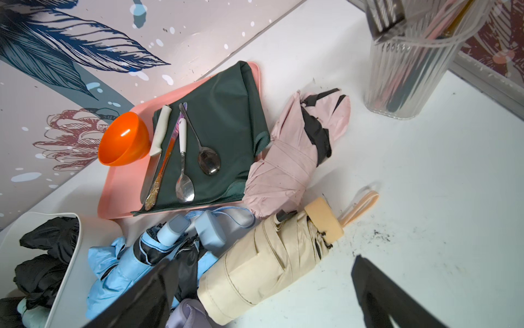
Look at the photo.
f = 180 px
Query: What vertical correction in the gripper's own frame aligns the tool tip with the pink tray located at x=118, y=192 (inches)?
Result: down: 5.8 inches
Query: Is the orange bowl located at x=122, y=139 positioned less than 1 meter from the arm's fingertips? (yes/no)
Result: yes
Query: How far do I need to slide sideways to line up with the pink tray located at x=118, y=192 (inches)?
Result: left: 12.5 inches
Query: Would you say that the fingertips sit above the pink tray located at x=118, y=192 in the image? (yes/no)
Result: no
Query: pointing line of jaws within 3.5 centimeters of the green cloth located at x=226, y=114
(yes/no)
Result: no
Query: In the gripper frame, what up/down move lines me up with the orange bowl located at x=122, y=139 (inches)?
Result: down: 2.0 inches
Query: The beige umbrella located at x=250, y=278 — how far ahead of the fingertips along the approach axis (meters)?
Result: approximately 0.058 meters
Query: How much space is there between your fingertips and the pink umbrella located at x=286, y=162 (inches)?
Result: approximately 5.5 inches
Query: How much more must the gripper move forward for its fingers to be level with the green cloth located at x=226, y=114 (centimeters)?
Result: approximately 27.9 centimeters
